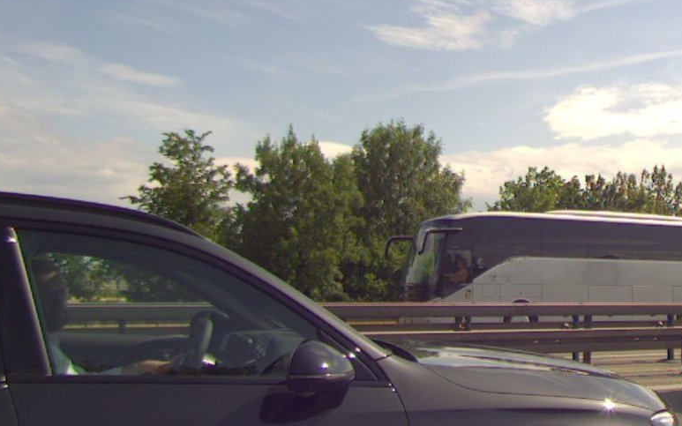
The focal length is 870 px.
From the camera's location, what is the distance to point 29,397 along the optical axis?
12.9 ft

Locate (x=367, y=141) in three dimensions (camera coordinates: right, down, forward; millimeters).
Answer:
(1412, -3282, 42426)

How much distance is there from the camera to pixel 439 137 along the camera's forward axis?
4337 cm

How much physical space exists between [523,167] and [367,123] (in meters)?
15.2

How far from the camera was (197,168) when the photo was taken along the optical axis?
4590 centimetres

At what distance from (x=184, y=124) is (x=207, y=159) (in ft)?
7.33

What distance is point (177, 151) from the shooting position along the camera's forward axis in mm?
46142

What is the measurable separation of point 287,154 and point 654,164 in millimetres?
20154

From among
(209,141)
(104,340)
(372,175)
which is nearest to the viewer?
(104,340)

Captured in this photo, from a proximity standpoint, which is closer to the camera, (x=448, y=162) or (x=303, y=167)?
(x=303, y=167)

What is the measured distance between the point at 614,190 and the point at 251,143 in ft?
54.9

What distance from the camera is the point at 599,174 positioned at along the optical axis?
137 ft

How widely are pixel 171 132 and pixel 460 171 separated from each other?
14162 millimetres

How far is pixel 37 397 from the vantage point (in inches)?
157

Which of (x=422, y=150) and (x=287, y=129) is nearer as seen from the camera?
(x=287, y=129)

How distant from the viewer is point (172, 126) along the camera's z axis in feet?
152

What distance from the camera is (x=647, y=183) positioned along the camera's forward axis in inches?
1778

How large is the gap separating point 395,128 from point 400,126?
2.22 m

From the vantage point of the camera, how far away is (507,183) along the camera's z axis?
171ft

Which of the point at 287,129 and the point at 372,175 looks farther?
the point at 372,175

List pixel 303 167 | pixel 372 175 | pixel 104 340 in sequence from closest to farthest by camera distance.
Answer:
1. pixel 104 340
2. pixel 303 167
3. pixel 372 175

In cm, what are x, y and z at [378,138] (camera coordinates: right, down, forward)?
(191, -336, 4203)

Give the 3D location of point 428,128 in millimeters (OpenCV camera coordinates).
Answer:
(4347, -4029, 43183)
